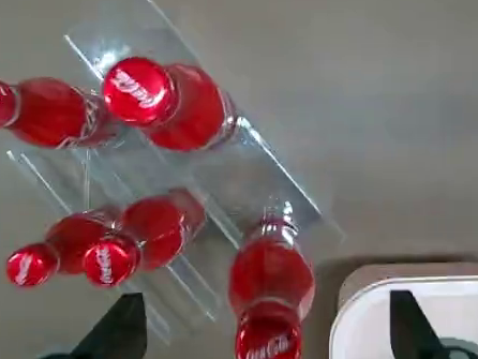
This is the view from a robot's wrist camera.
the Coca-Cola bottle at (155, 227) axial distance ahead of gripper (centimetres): 12.7
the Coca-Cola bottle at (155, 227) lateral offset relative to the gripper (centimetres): 8.7 left
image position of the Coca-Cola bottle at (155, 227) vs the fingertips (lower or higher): higher
